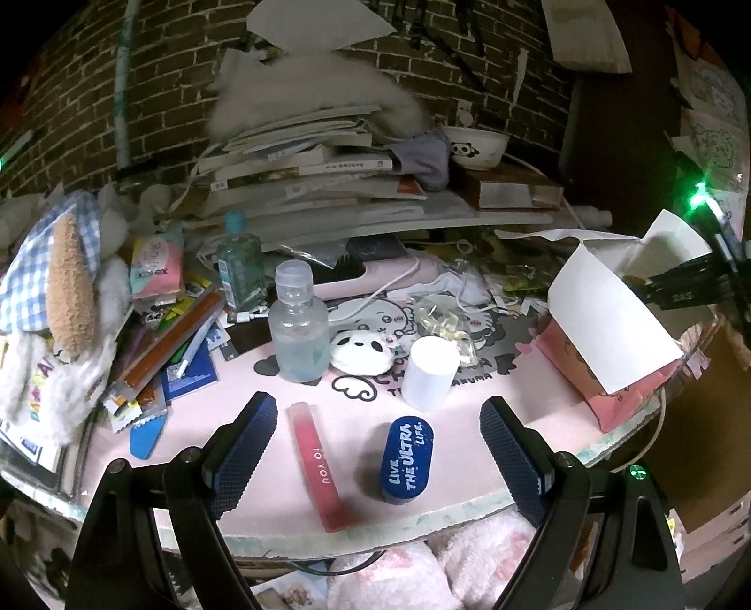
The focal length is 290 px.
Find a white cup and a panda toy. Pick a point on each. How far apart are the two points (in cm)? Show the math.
White cup: pixel (430, 373), depth ≈ 20.5 cm
Panda toy: pixel (362, 352), depth ≈ 24.4 cm
Offset across the image ≈ 5.2 cm
Depth offset = 24.4 − 20.5 = 3.9 cm
Straight-line distance = √(offset across the image² + depth offset²) = √(5.2² + 3.9²) = 6.5 cm
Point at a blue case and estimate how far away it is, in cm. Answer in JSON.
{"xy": [406, 460], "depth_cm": 17.5}
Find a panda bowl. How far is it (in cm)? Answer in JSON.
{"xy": [477, 148], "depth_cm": 34.9}
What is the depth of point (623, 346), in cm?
16.0
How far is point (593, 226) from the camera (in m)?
0.447
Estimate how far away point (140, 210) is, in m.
0.332
